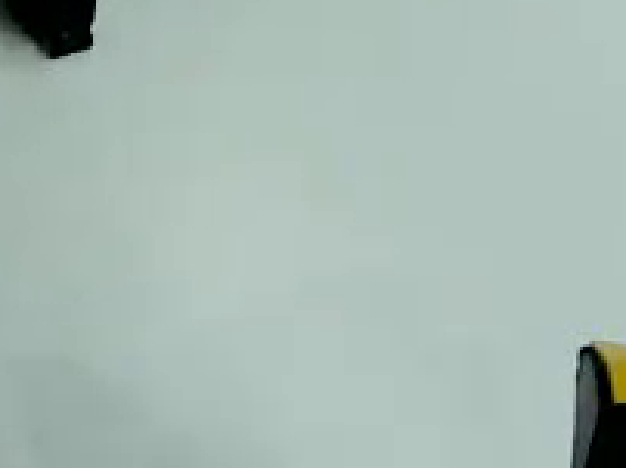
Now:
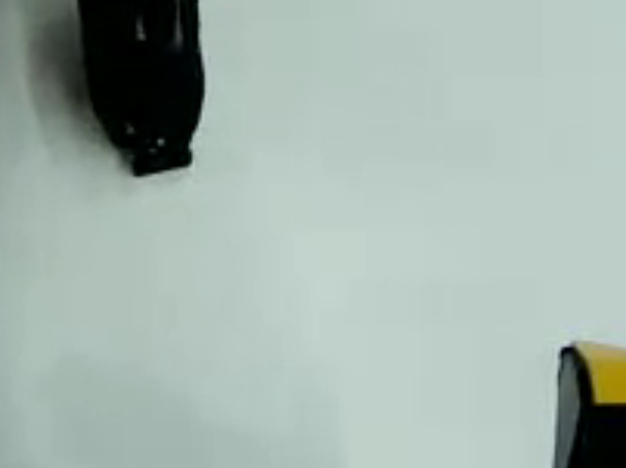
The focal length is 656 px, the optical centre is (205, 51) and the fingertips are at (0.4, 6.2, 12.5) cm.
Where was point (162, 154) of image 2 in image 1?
[70, 40]
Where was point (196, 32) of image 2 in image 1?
out of view
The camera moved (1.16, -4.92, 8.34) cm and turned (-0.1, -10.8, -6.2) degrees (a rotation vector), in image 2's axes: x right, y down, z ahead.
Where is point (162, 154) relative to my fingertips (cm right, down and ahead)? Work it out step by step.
Match in image 1: (70, 40)
Lens distortion: small
With the camera's turn undone = (70, 40) rotated by (0.1, 10.8, 6.2) degrees = (197, 31)
Disparity in y = 31 - 154 = -123 px
Pixels from centre = 31 - 51 = -20 px
Depth = (focal length · move down - pixels from centre · move ahead) / disparity = (656 · (-4.92) - (-20) · 8.34) / (-123) = (-3227.52 - (-166.8)) / (-123) = -3060.72 / (-123) = 24.9 cm
Right of the camera = (x - centre x) · depth / focal length = (162 - 205) · 24.9 / 656 = -1.6 cm
Down from the camera = (y - centre y) · depth / focal length = (154 - 51) · 24.9 / 656 = 3.9 cm
From the fingertips = (right, down, depth) - fingertips = (-1.6, 3.9, 24.9) - (0.4, 6.2, 12.5) = (-2.0, -2.3, 12.4) cm
Is that point where the fingertips would close? no
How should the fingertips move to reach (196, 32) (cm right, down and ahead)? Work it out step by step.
Match in image 1: out of view, so can't triangulate
Depth ≈ 24.1 cm
Right of the camera = (x - centre x) · depth / focal length = (196 - 205) · 24.1 / 656 = -0.3 cm
Down from the camera = (y - centre y) · depth / focal length = (32 - 51) · 24.1 / 656 = -0.7 cm
From the fingertips = (right, down, depth) - fingertips = (-0.3, -0.7, 24.1) - (0.4, 6.2, 12.5) = (-0.7, -6.9, 11.6) cm
Is that point where the fingertips would close? no
